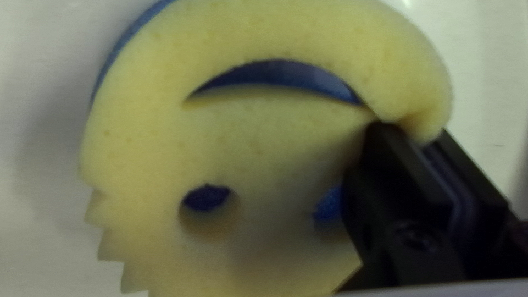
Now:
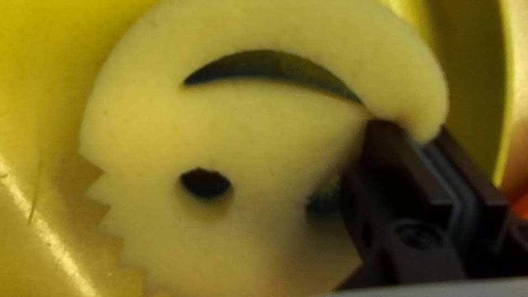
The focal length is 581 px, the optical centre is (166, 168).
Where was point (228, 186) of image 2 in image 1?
moved
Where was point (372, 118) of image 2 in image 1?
moved
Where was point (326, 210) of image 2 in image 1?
moved
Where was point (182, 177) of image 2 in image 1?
moved
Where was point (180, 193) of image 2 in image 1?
moved
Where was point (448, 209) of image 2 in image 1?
on the gripper
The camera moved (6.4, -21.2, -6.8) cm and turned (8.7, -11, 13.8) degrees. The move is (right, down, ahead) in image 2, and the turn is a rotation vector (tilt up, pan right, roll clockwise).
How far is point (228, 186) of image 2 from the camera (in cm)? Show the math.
Match in image 1: it moved, so can't triangulate
Depth ≈ 16.3 cm
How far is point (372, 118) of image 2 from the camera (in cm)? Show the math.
Match in image 1: it moved, so can't triangulate
Depth ≈ 14.4 cm
